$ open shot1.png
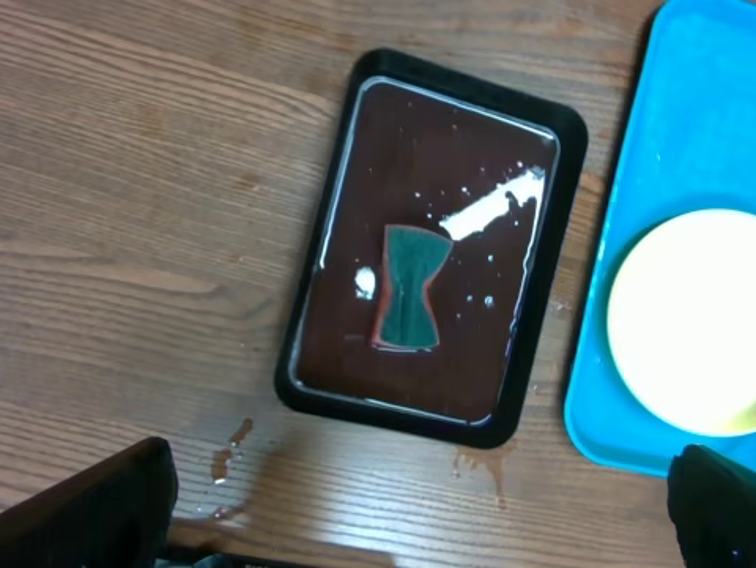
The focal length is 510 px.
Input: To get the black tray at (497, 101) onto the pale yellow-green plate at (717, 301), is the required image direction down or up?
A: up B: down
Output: B
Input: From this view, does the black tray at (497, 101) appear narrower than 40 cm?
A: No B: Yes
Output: B
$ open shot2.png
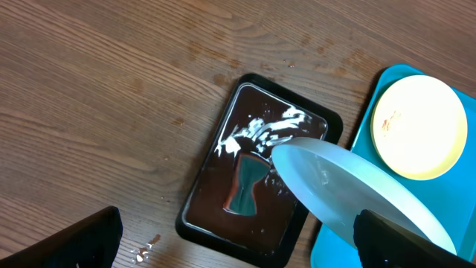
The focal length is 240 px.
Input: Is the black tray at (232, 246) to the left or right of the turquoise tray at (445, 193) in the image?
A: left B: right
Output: A
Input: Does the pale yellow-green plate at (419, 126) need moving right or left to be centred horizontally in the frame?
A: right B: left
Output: B
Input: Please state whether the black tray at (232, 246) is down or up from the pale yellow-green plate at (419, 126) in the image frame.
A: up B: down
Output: B
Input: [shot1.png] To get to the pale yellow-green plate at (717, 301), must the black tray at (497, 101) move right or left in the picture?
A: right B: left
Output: A
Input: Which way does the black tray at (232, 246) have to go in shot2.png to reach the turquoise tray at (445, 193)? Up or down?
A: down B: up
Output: B
